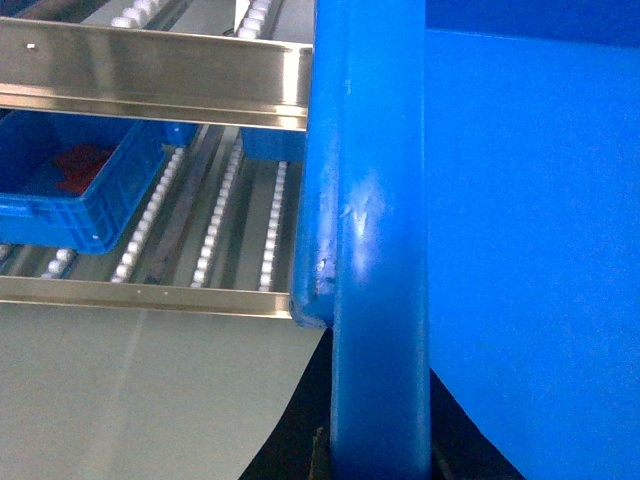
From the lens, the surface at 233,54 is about 424 millimetres away.
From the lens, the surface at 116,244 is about 1023 millimetres away.
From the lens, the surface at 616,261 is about 240 millimetres away.
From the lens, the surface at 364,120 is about 70 millimetres away.
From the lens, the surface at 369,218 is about 68 millimetres away.
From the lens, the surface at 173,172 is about 1183 millimetres away.
